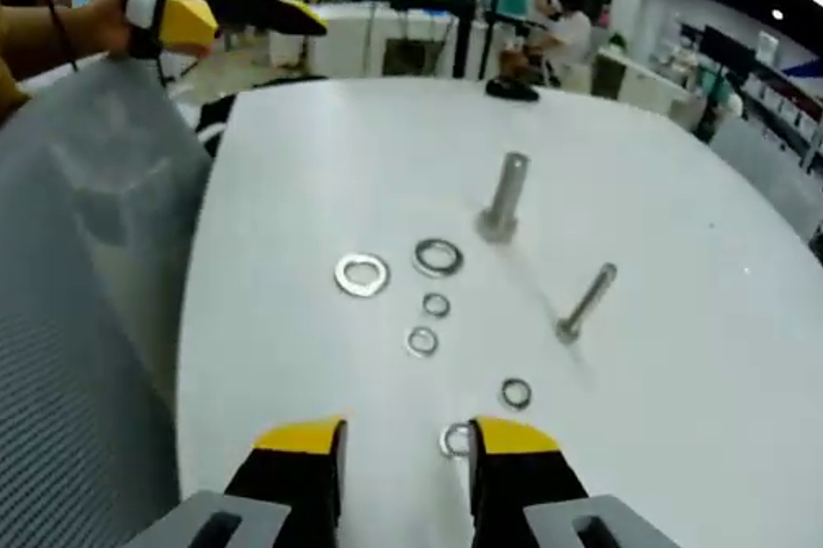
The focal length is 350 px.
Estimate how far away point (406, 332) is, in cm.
19.3
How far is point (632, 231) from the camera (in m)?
0.28
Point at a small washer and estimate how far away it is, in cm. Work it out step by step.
Pixel: (434, 244)
Opposite edges: (414, 258), (462, 258)
Span in the image = 462 - 414 = 48 px
Physical span: about 3.3 cm
Depth = focal length * physical span / span in the image = 350 * 3.3 / 48 = 24.1 cm
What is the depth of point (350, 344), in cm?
18.5
